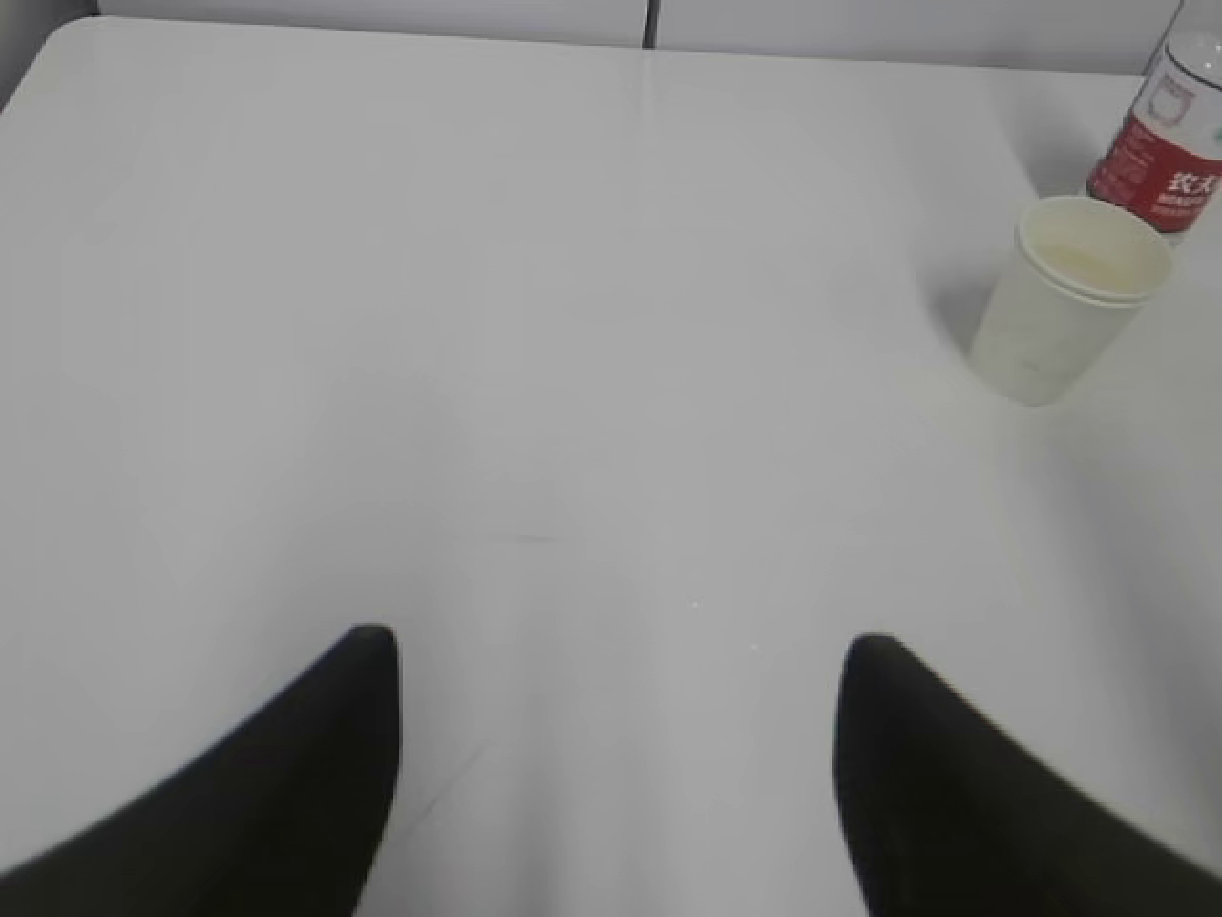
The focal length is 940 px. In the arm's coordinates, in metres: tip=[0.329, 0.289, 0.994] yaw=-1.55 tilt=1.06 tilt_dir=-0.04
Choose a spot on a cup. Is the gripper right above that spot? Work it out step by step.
Cup: at (1089, 258)
Spot straight below the gripper: below the picture
Offset right in the picture ~ 0.234 m
Offset up in the picture ~ 0.287 m
Picture right, in the arm's axes = (cos(yaw), sin(yaw)) = (cos(-1.55), sin(-1.55)) = (0.021, -1.000)
Picture up, in the arm's axes = (-sin(yaw), cos(yaw)) = (1.000, 0.021)
Move = offset right * picture right + offset up * picture up = 0.234 * (0.021, -1.000) + 0.287 * (1.000, 0.021) = (0.292, -0.228) m
Target = tip + move = (0.329, 0.289) + (0.292, -0.228) = (0.621, 0.061) m
Distance to move = sqrt(0.292**2 + (-0.228)**2) = 0.370 m
Lined up (within 0.02 m)? 0.370 >= 0.02, so no
